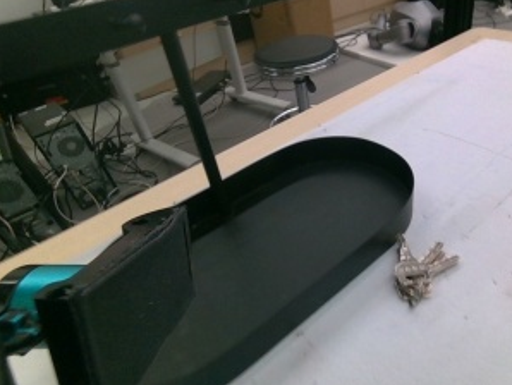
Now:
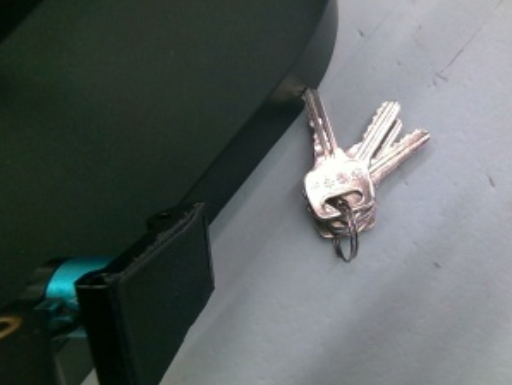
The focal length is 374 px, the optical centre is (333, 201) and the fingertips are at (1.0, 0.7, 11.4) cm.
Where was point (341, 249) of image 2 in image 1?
[412, 304]
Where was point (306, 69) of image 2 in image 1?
[396, 226]
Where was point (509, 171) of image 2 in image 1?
[503, 278]
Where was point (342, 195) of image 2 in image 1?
[415, 276]
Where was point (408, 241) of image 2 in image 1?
[449, 305]
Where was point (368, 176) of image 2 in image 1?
[428, 270]
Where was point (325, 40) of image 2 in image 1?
[406, 215]
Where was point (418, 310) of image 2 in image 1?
[456, 338]
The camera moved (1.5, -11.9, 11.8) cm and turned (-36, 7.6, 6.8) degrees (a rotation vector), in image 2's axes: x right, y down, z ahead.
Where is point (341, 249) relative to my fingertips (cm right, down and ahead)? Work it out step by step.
Same point in image 1: (412, 304)
Lens distortion: small
With the camera's turn undone = (412, 304) rotated by (36, -7.6, -6.8) degrees = (359, 53)
Parallax in y = 53 − 249 = -196 px
Pixels from centre = 53 − 201 = -148 px
Depth = (focal length × move down − pixels from centre × move ahead) / parallax = (374 × (-11.9) − (-148) × 11.8) / (-196) = (-4450.6 − (-1746.4)) / (-196) = -2704.2 / (-196) = 13.8 cm
Right of the camera = (x − centre x) × depth / focal length = (341 − 333) × 13.8 / 374 = 0.3 cm
Down from the camera = (y − centre y) × depth / focal length = (249 − 201) × 13.8 / 374 = 1.8 cm
From the fingertips = (right, down, depth) − fingertips = (0.3, 1.8, 13.8) − (1.0, 0.7, 11.4) = (-0.7, 1.1, 2.4) cm
Between the fingers? no
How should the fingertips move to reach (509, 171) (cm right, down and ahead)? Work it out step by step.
Same point in image 1: (503, 278)
Lens distortion: small
With the camera's turn undone = (503, 278) rotated by (36, -7.6, -6.8) degrees = (451, 14)
Parallax in y = 14 − 171 = -157 px
Pixels from centre = 14 − 201 = -187 px
Depth = (focal length × move down − pixels from centre × move ahead) / parallax = (374 × (-11.9) − (-187) × 11.8) / (-157) = (-4450.6 − (-2206.6)) / (-157) = -2244 / (-157) = 14.3 cm
Right of the camera = (x − centre x) × depth / focal length = (509 − 333) × 14.3 / 374 = 6.7 cm
Down from the camera = (y − centre y) × depth / focal length = (171 − 201) × 14.3 / 374 = -1.1 cm
From the fingertips = (right, down, depth) − fingertips = (6.7, -1.1, 14.3) − (1.0, 0.7, 11.4) = (5.7, -1.8, 2.9) cm
Between the fingers? no
